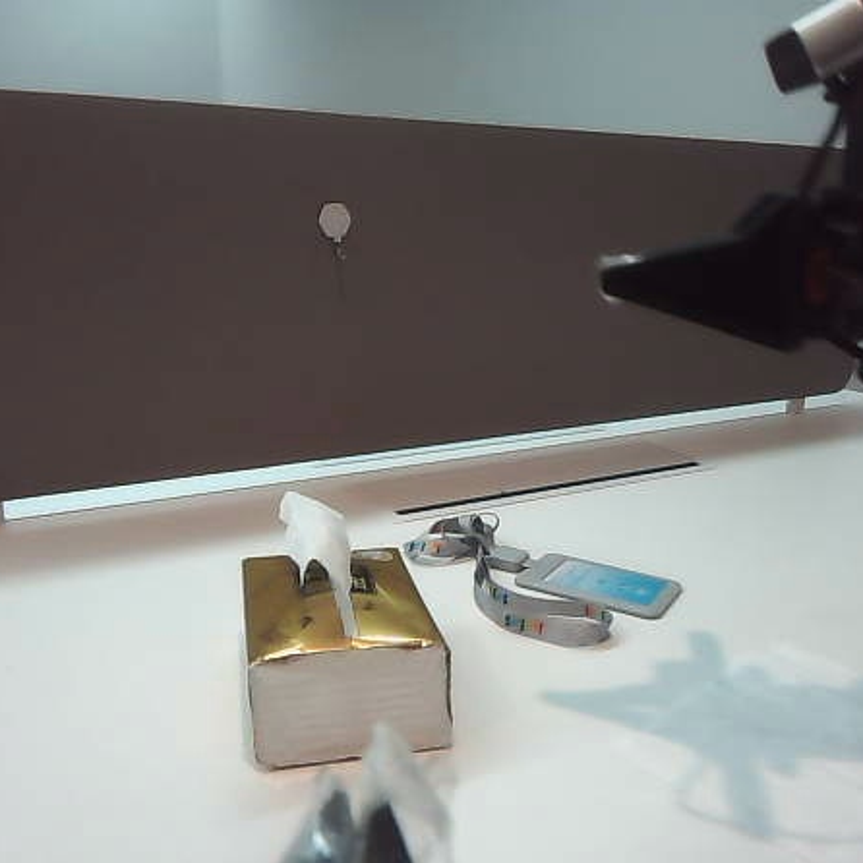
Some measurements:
Give the straight-line distance between the white tissue @ <318, 540> and the tool tip. Use mm. Roughly is fine.
=> 376 mm
